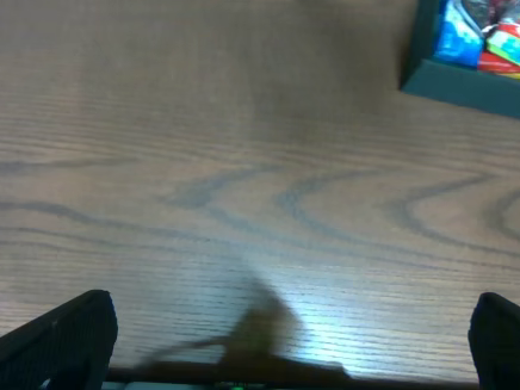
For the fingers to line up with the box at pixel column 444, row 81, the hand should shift 14 centimeters to the right.
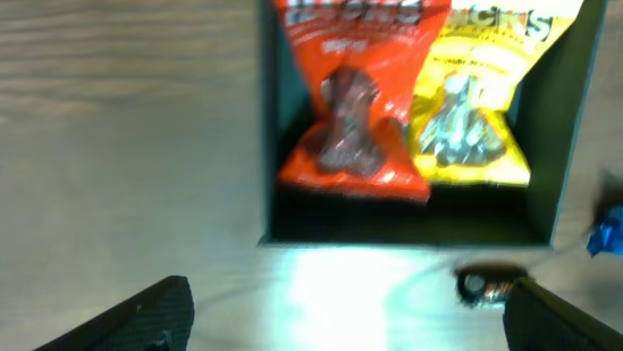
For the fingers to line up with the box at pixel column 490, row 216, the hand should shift 11 centimeters to the right.
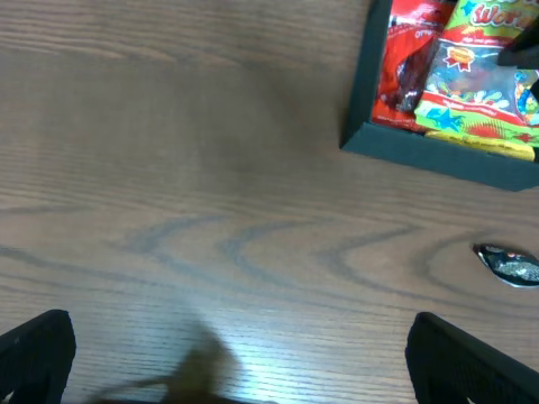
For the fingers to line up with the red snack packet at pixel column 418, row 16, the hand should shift 19 centimeters to the right.
